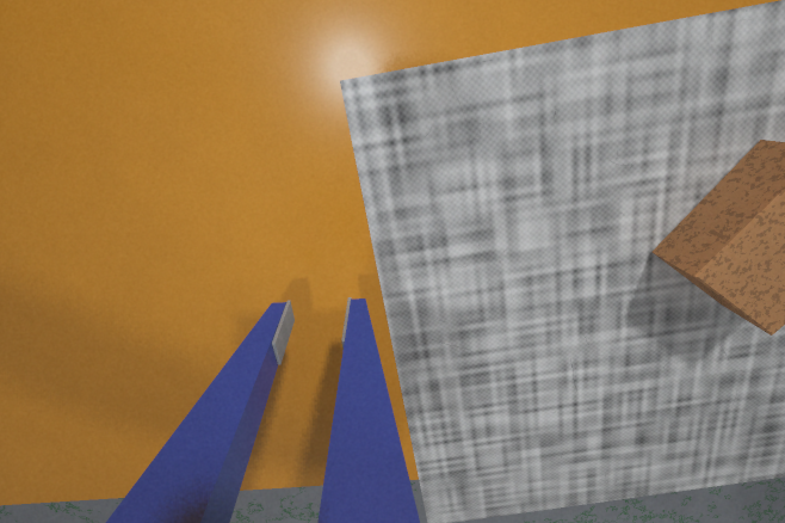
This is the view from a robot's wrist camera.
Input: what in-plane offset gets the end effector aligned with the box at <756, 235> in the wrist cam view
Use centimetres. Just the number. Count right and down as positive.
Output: [+17.7, -3.0]
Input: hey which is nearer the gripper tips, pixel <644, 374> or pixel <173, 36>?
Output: pixel <173, 36>
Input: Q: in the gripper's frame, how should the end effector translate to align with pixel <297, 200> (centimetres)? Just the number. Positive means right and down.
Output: [-1.3, -3.5]
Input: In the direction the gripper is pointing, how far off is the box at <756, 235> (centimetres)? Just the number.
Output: 0.8
